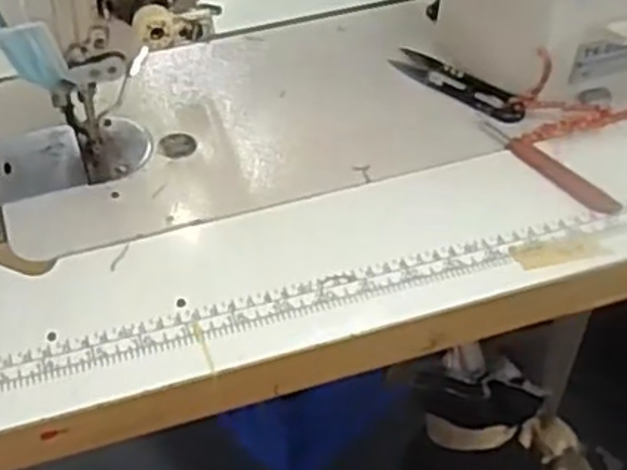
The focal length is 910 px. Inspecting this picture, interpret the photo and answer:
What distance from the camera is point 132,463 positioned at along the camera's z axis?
110.9 centimetres

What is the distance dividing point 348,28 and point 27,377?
1.175 ft

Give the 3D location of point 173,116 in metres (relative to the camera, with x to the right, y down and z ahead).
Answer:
(-0.091, -0.078, 0.588)

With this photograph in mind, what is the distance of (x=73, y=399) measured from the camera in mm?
441

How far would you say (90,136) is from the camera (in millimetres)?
573

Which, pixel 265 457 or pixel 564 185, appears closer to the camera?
pixel 564 185

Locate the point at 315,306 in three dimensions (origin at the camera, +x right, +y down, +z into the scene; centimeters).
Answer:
(0.1, 3.8, 48.5)

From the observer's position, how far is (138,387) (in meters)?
0.446

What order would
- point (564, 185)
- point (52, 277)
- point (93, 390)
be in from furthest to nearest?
point (564, 185) → point (52, 277) → point (93, 390)

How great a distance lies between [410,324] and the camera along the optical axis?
490 mm

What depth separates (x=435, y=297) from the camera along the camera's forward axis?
0.495 metres

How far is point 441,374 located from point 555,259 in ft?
0.521

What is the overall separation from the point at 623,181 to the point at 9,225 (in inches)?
14.43

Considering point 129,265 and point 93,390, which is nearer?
point 93,390

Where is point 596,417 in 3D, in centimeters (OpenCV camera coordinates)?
(39.4, 25.5, 128.6)

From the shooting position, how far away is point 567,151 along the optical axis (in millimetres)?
573

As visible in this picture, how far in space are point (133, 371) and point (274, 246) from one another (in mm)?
112

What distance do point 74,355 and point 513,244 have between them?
0.250m

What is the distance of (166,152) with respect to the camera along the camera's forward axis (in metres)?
0.567

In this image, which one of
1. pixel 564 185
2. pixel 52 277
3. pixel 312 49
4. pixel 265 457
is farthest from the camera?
pixel 265 457

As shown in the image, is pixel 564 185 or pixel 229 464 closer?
pixel 564 185

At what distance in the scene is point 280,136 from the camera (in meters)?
0.591

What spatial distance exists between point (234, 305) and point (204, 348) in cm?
3.2
